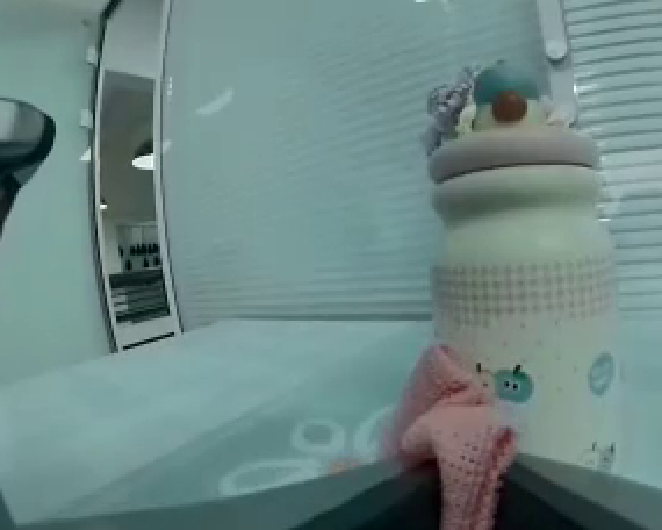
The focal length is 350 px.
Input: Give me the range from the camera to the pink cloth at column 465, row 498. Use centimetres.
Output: 7.9
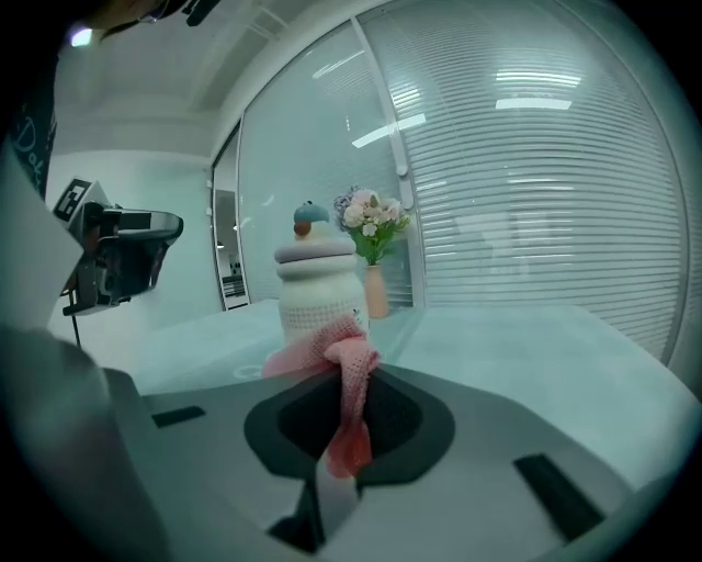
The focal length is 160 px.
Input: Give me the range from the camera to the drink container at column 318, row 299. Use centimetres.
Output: 10.7
